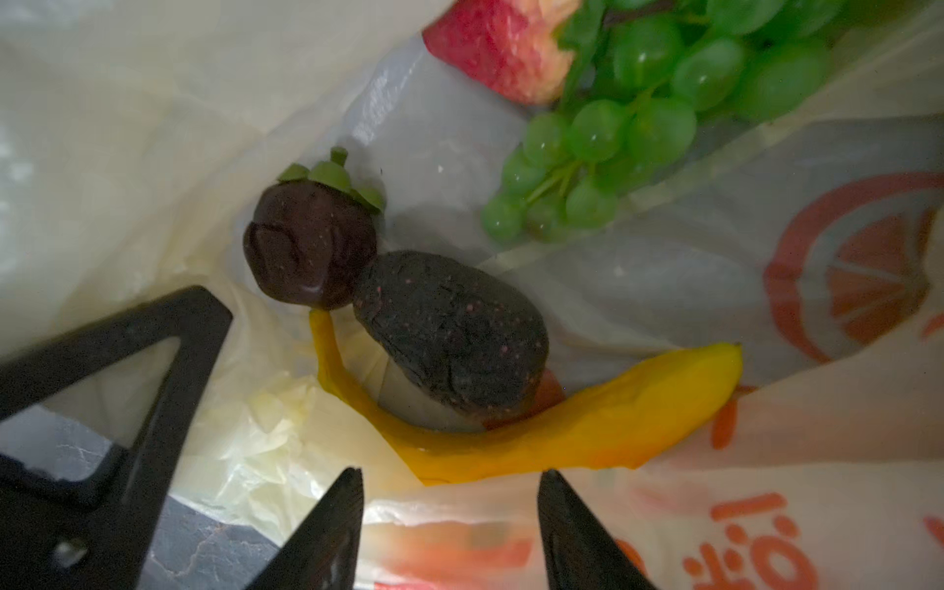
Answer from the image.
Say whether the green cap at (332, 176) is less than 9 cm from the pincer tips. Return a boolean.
False
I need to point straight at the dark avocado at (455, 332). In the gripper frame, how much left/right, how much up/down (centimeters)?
Right by 0.2 cm; up by 2.6 cm.
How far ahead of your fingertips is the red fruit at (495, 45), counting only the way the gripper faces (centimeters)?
7.2 cm.
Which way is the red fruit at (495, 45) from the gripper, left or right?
Right.
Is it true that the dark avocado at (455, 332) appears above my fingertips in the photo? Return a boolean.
True.
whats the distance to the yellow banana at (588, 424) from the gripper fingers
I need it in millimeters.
60 mm.
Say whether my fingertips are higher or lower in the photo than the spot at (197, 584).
Higher.
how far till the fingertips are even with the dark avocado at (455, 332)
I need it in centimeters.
3.4 cm.
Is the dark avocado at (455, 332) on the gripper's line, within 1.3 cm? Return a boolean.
False
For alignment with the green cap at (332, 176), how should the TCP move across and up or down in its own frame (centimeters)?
Left by 5.2 cm; up by 6.5 cm.
